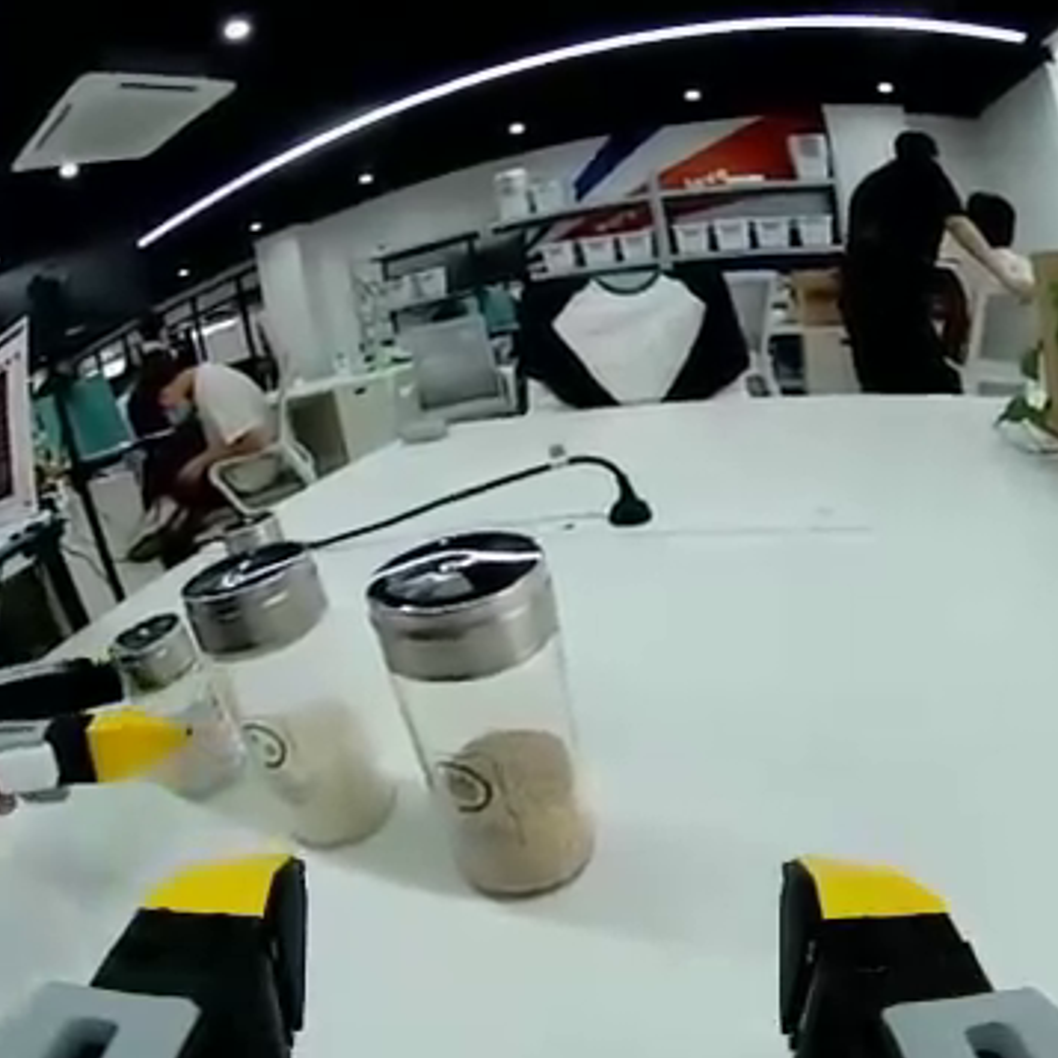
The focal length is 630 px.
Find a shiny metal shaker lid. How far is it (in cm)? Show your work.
Pixel: (466, 603)
Edge pixels: (378, 632), (549, 583)
Size in pixels = √((549 − 378)² + (632 − 583)²) = 178 px
Physical size ≈ 4.9 cm
Depth = focal length × physical size ÷ size in pixels = 630 × 4.9 ÷ 178 = 17.3 cm
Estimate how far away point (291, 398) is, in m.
3.325
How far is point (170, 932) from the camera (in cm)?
7.3
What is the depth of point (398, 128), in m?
4.142
